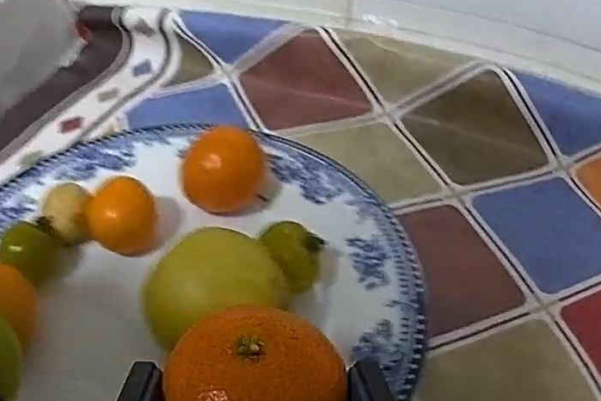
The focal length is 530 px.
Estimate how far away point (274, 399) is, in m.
0.102
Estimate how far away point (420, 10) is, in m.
0.289
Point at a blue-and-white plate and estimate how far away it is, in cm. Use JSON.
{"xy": [368, 298], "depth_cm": 20.2}
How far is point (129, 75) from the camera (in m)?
0.356
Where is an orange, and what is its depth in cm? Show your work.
Pixel: (254, 383)
Endpoints: (163, 394), (346, 394)
Size in the image = 346 - 163 = 183 px
Actual size: about 3.9 cm
Distance = focal length * actual size / size in the image = 530 * 3.9 / 183 = 11.3 cm
